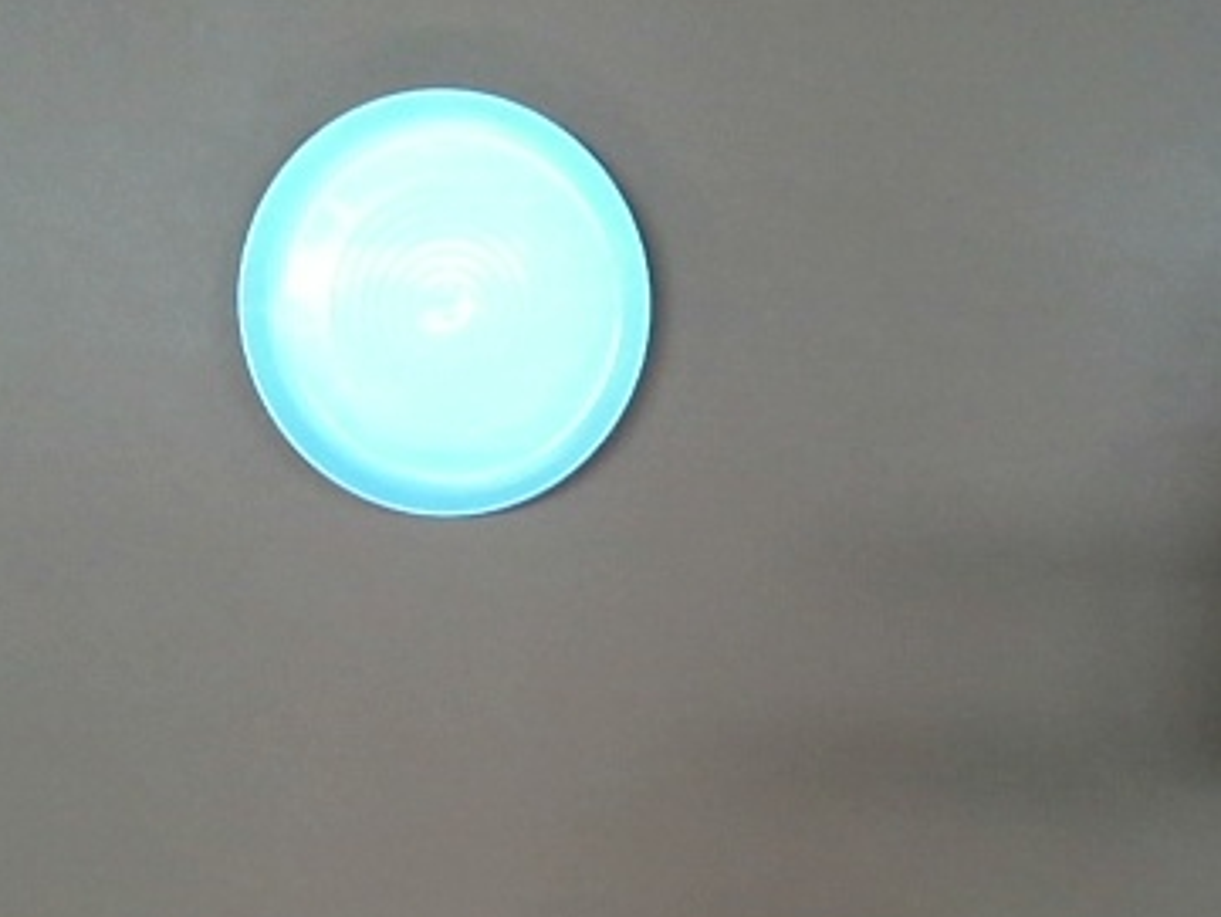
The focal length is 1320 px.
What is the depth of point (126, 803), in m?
0.66
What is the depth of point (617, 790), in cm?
64.2
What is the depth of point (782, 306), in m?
0.59
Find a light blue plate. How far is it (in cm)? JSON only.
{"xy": [448, 299], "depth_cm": 59.0}
